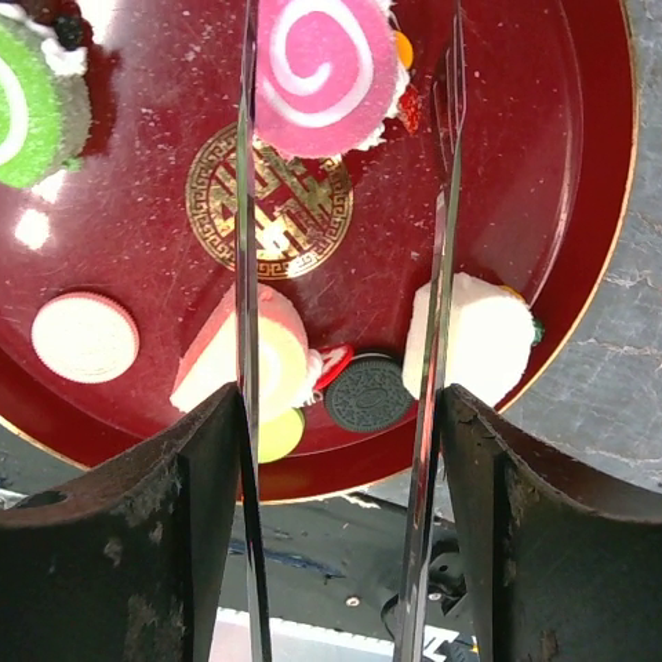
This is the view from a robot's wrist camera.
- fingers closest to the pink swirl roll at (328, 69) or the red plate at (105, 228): The pink swirl roll
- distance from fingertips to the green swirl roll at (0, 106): 14 cm
